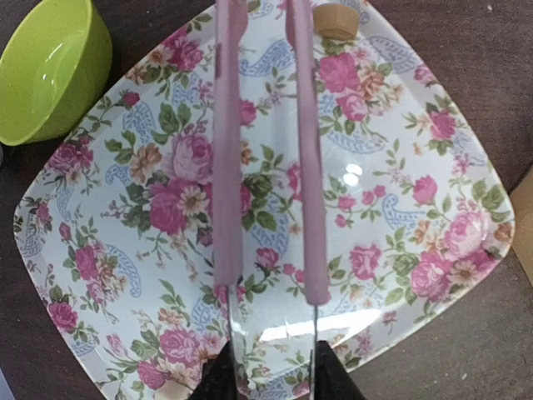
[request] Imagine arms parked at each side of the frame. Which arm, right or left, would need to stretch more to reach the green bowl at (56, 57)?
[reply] right
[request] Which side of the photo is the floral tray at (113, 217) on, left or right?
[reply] left
